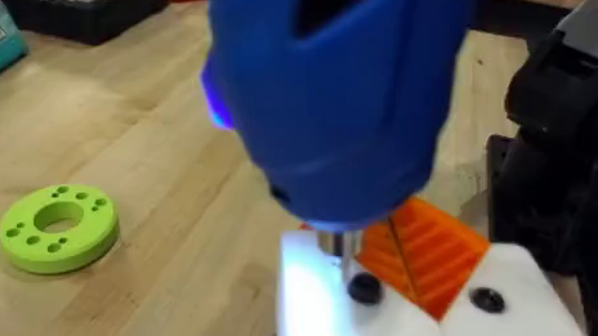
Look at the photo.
Of the spot at x=101, y=268 and the black case at pixel x=84, y=0, the one with the larger depth is the black case at pixel x=84, y=0.
Of the spot at x=36, y=263 and the spot at x=563, y=227, nearest the camera position is the spot at x=36, y=263.
In this photo, of the spot at x=458, y=95 and the spot at x=123, y=331, the one closer to the camera is the spot at x=123, y=331.
Along the camera's viewing axis, the spot at x=184, y=307 is 0.336 m out.
Taking depth into account, the spot at x=563, y=227 and the spot at x=36, y=263 are 0.426 m apart.
The camera is separated from the spot at x=66, y=299 by 0.326 m.
The 3D distance between the black case at pixel x=84, y=0 and the spot at x=184, y=307 comes to 0.509 m.
